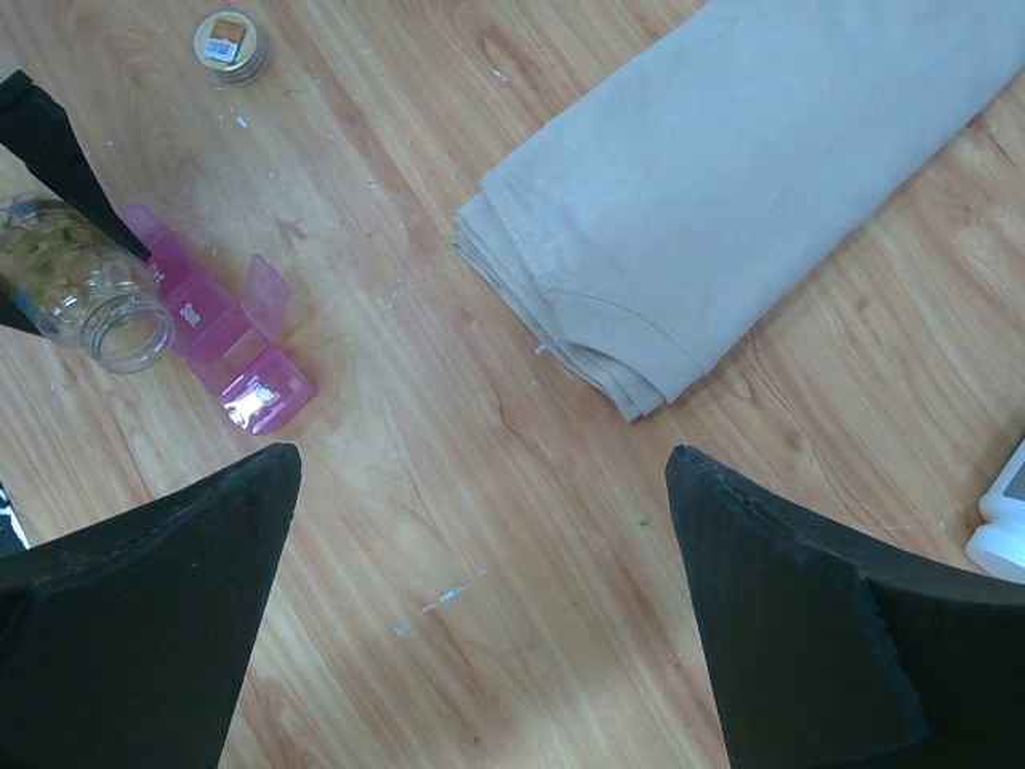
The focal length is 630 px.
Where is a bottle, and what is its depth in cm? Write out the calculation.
Location: (84, 289)
Edge pixels: (40, 333), (111, 241)
Span in pixels = sqrt((111 - 40)^2 + (333 - 241)^2) = 116 px
True span: about 5.0 cm
Depth = focal length * true span / span in pixels = 630 * 5.0 / 116 = 27.2 cm
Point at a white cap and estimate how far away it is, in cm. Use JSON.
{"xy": [995, 548], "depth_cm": 28.5}
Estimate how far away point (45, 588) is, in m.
0.070
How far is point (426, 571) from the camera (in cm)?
31.8
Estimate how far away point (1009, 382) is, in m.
0.322
